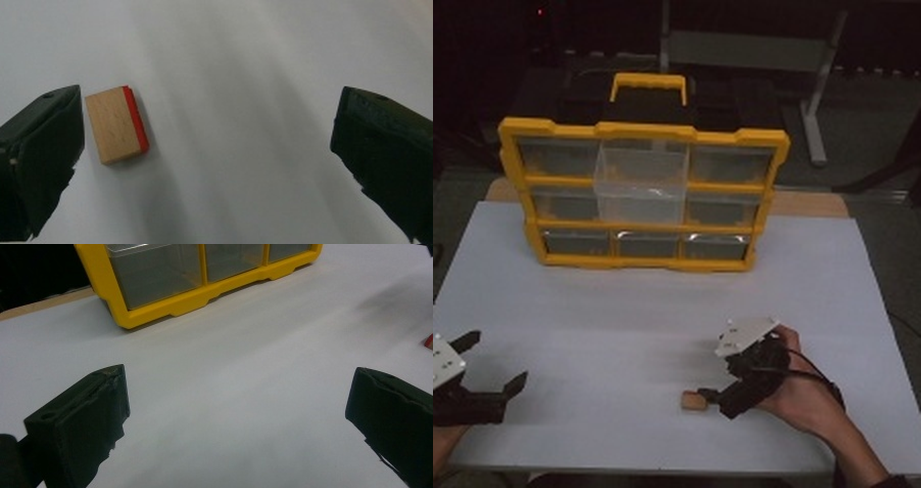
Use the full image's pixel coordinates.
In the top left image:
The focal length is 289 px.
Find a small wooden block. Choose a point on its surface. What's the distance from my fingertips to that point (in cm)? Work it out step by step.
Where the fingertips would meet: at (201, 101), depth ≈ 11.2 cm
Small wooden block: at (114, 126), depth ≈ 14.3 cm
Forward = object depth - fingertip depth = 14.3 - 11.2 = 3.1 cm
Right of the fingertips ≈ -4.1 cm
Down from the fingertips ≈ 1.4 cm
Total distance = √(forward² + right² + down²) = √(3.1² + (-4.1)² + 1.4²) = 5.3 cm
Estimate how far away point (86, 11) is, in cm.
18.2
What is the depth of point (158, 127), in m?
0.160
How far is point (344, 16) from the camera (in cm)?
19.9
